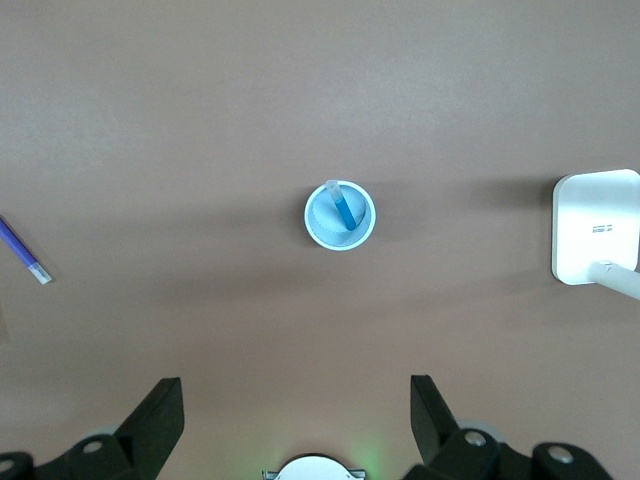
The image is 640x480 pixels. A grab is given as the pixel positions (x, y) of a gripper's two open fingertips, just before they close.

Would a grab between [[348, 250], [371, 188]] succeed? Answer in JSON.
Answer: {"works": true}

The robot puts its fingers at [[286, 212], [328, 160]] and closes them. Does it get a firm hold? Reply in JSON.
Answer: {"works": false, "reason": "slips"}

